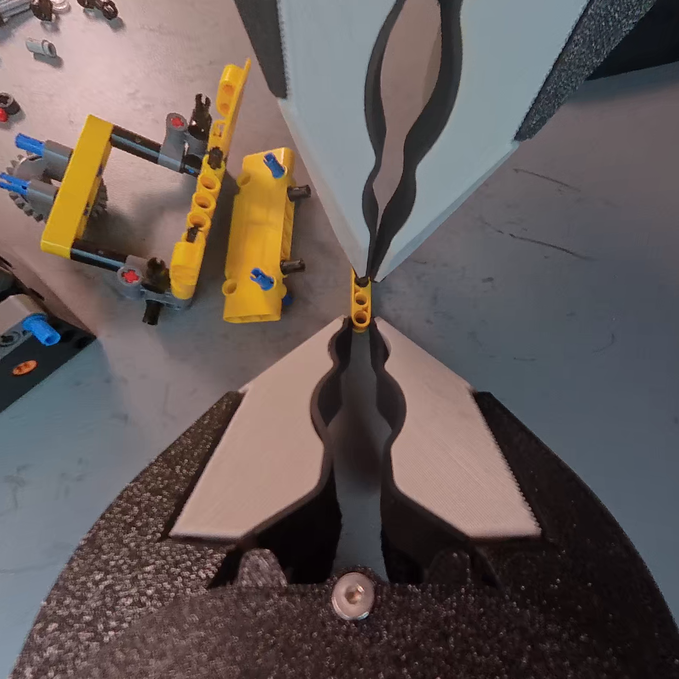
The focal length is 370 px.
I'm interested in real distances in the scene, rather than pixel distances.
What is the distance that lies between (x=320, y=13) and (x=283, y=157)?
8.2 centimetres

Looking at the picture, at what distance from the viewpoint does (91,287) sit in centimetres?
15.3

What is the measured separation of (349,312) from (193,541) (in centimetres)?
10.9

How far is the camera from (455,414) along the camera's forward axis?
0.09 meters

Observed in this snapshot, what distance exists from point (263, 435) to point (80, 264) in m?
0.12

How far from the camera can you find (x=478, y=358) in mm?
156

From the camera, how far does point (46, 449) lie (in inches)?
5.33

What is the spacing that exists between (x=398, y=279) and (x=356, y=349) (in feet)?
0.12

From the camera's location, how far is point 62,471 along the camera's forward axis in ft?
0.44

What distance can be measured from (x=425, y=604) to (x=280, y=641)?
0.064ft

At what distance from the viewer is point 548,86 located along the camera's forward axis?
0.08m

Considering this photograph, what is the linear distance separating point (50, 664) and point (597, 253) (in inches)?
8.77

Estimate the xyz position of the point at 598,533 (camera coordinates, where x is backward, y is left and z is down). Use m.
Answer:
(-0.059, -0.045, 0.034)

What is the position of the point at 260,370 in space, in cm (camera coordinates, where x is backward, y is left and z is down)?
(-14.8, 3.0, 1.3)

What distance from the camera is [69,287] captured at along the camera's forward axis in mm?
152

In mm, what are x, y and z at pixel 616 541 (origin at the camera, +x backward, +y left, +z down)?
(-58, -47, 35)

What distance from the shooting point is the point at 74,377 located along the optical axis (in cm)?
14.3

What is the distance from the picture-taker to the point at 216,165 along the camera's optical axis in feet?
0.47
